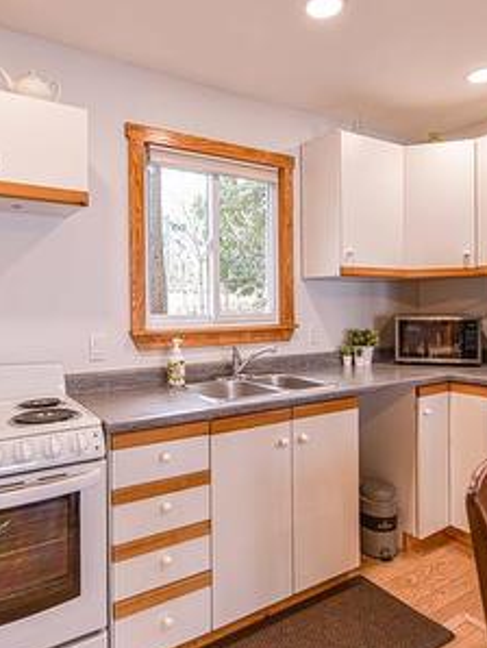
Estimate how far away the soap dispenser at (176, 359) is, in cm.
244.9
